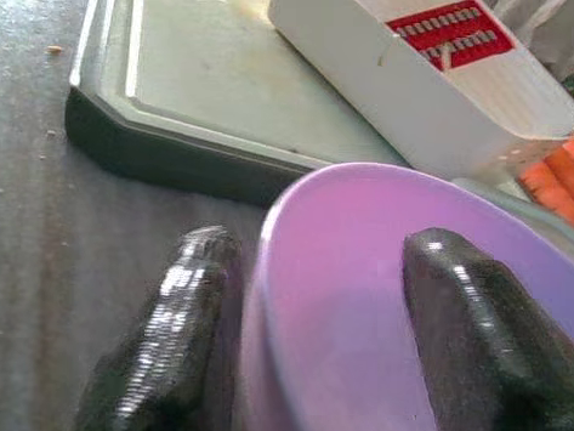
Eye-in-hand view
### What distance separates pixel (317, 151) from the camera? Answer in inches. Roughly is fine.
Somewhere near 9in.

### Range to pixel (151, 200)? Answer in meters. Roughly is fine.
About 0.18m from the camera.

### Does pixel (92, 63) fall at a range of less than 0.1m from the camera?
no

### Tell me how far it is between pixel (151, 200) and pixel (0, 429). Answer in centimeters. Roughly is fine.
Somewhere around 9cm.

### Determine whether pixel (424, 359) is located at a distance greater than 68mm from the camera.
yes

